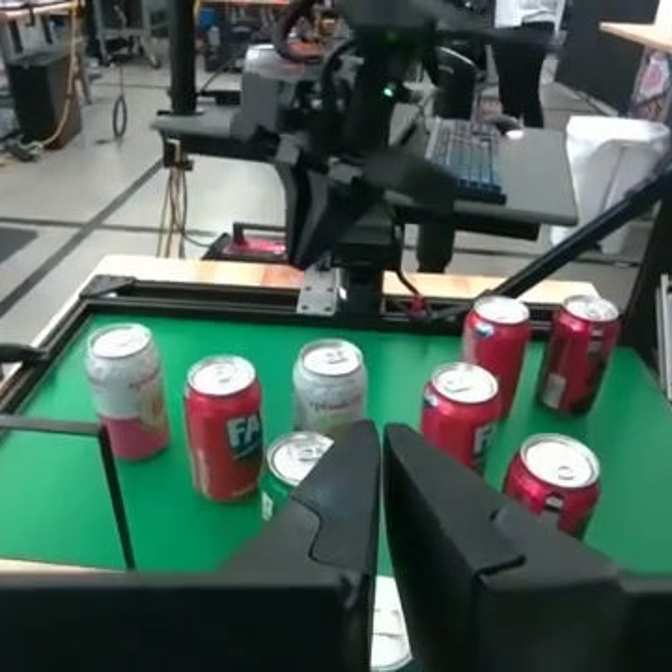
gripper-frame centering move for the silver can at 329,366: 0.7 centimetres left, 14.2 centimetres down.
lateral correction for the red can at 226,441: Left.
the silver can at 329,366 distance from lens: 51.9 centimetres.
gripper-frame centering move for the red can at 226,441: 9.2 centimetres left, 19.2 centimetres down.
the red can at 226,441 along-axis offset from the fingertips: 34.4 centimetres.
